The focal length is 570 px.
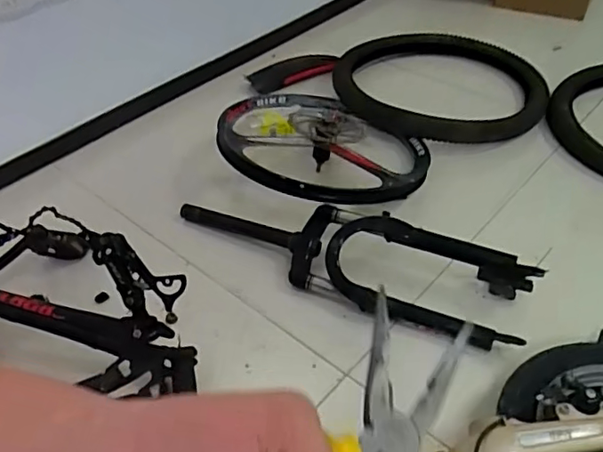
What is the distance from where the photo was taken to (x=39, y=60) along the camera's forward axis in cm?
102.8

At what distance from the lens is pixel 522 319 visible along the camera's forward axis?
859 mm

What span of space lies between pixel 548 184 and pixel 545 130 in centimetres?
18.8

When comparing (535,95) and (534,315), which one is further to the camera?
(535,95)

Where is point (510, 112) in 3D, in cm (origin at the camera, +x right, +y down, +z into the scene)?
(49.8, -27.1, 135.5)

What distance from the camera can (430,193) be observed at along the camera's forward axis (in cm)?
112.7

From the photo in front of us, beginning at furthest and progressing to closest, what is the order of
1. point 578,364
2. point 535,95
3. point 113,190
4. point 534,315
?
point 535,95 → point 113,190 → point 534,315 → point 578,364

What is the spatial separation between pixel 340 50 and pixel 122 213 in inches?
32.74

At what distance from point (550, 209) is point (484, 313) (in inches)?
12.10

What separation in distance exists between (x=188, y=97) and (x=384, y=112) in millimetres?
430

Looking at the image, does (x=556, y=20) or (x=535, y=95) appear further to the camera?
(x=556, y=20)

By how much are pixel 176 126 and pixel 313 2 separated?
846 mm

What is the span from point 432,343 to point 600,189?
0.526 metres

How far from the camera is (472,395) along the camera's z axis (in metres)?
0.824

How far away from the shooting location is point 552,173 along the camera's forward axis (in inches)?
44.88

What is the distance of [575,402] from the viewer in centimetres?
65.5

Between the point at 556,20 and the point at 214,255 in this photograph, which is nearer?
the point at 214,255

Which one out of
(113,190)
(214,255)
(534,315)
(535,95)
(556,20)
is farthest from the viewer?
(556,20)

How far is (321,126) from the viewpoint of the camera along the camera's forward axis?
3.601 ft

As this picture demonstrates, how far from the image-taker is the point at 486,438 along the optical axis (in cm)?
62.1

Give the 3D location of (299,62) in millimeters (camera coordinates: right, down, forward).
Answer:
(-5, -388, 1350)

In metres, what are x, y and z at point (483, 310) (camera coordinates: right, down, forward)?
(0.281, 0.130, 0.876)

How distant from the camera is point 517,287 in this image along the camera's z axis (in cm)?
87.4
